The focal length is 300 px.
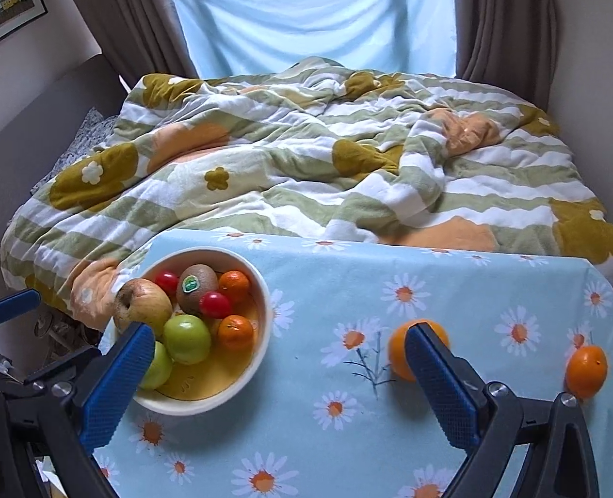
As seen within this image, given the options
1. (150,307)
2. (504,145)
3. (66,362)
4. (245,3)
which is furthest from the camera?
(245,3)

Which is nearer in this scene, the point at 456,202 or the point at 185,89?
the point at 456,202

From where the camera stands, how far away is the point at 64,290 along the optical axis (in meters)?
0.64

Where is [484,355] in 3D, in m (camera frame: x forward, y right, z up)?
(0.253, 0.185, -0.109)

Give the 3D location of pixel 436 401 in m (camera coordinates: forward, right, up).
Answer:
(0.086, 0.046, -0.052)

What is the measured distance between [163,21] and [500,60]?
1.48m

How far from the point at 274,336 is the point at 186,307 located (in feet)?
0.33

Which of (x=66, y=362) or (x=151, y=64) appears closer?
(x=66, y=362)

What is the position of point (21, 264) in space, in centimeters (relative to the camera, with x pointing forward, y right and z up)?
(63.4, -92.1, -5.9)

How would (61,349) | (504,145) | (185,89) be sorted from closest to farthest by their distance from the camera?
(504,145), (185,89), (61,349)

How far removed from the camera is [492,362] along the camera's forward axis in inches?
9.69

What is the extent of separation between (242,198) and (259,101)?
0.36m

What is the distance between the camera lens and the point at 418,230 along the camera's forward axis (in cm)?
56.1

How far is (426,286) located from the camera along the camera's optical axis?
1.019 feet

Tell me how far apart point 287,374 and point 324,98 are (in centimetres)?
90.2

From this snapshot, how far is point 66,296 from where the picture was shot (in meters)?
0.64

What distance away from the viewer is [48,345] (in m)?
0.91

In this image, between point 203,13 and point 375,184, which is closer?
point 375,184

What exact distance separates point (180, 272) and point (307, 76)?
0.96 meters

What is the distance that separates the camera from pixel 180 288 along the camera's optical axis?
30.4cm

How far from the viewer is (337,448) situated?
22.6 cm

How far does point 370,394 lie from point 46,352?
1421 mm

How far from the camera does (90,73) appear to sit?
988mm
